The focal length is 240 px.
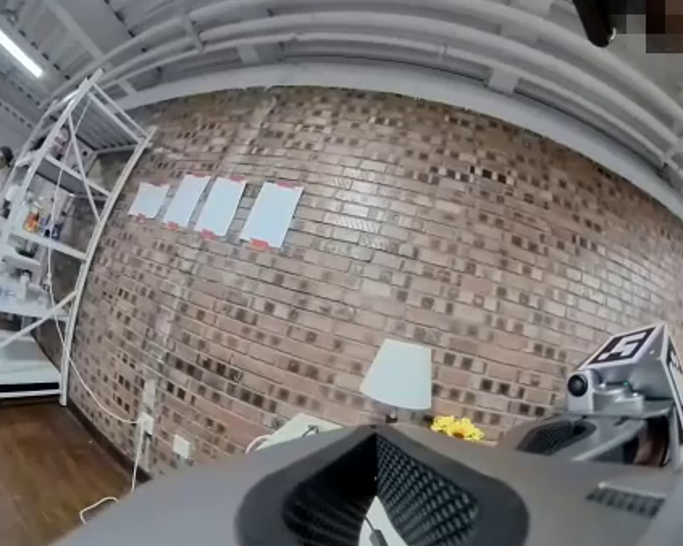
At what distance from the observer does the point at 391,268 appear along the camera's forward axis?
0.907m

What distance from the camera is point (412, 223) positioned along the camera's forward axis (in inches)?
37.26

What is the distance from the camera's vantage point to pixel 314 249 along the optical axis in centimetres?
97.7

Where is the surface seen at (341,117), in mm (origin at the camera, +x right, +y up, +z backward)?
(-13, 802, -1168)

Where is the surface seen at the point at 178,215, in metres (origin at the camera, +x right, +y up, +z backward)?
(-0.841, 0.310, -1.158)

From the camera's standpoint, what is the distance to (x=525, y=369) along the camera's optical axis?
72.0cm

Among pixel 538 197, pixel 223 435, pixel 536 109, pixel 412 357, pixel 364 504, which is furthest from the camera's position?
pixel 536 109

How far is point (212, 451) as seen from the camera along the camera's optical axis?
0.808m

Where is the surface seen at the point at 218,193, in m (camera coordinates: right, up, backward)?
(-0.606, 0.402, -1.147)

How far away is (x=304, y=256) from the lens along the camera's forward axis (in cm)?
97.6

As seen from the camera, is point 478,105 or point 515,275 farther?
point 478,105

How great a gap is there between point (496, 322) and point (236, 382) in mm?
1034

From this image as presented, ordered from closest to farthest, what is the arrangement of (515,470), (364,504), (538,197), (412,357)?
(515,470), (364,504), (412,357), (538,197)

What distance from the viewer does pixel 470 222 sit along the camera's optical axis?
0.913 meters

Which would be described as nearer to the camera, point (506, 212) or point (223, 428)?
point (223, 428)

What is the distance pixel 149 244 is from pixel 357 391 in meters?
1.273

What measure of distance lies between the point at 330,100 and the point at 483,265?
115.8 centimetres

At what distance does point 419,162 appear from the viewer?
1025 millimetres

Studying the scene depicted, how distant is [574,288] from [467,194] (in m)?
0.616

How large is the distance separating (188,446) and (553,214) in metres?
1.925

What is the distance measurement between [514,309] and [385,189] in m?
0.712

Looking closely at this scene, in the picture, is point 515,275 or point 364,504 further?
point 515,275

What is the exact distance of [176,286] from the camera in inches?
41.01
